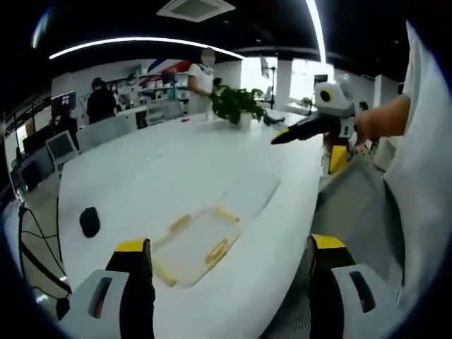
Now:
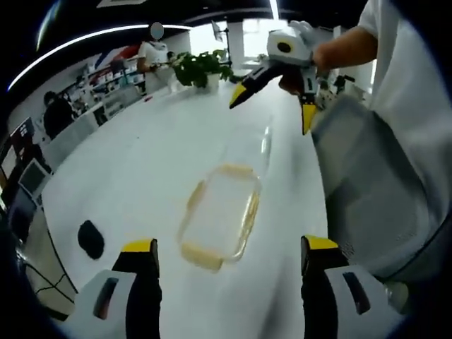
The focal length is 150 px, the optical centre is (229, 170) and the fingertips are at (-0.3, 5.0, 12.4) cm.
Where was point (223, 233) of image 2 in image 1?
[187, 262]
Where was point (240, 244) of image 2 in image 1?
[196, 275]
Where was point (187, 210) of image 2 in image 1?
[168, 233]
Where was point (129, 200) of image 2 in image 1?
[133, 205]
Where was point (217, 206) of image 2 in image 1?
[193, 239]
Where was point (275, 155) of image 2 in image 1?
[271, 208]
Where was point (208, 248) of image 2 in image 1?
[171, 268]
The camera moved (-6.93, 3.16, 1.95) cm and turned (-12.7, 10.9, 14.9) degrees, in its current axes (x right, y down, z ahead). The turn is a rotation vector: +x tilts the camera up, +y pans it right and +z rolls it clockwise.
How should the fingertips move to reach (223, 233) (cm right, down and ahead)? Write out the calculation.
Match in image 1: (187, 262)
Lens distortion: noticeable, but triangulation still works here
Without the rotation = (187, 262) rotated by (12.7, -10.9, -14.9) degrees = (181, 235)
Shift in x = 181 - 223 = -42 px
Pixels from centre = 181 - 229 = -48 px
Depth = (focal length × move right - pixels from centre × move ahead) / shift = (150 × (-6.93) - (-48) × 1.95) / (-42) = (-1039.5 - (-93.6)) / (-42) = -945.9 / (-42) = 22.5 cm
Right of the camera ≈ -1.0 cm
Down from the camera ≈ 10.1 cm
From the fingertips = (right, down, depth) - fingertips = (-1.0, 10.1, 22.5) - (-0.3, 5.0, 12.4) = (-0.7, 5.1, 10.1) cm
Between the fingers? no
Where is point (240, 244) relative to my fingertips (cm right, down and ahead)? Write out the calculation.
Match in image 1: (196, 275)
Lens distortion: noticeable, but triangulation still works here
Without the rotation = (196, 275) rotated by (12.7, -10.9, -14.9) degrees = (193, 243)
Shift in x = 193 - 240 = -47 px
Pixels from centre = 193 - 229 = -36 px
Depth = (focal length × move right - pixels from centre × move ahead) / shift = (150 × (-6.93) - (-36) × 1.95) / (-47) = (-1039.5 - (-70.2)) / (-47) = -969.3 / (-47) = 20.6 cm
Right of the camera ≈ 1.6 cm
Down from the camera ≈ 11.1 cm
From the fingertips = (right, down, depth) - fingertips = (1.6, 11.1, 20.6) - (-0.3, 5.0, 12.4) = (1.9, 6.1, 8.2) cm
Between the fingers? no
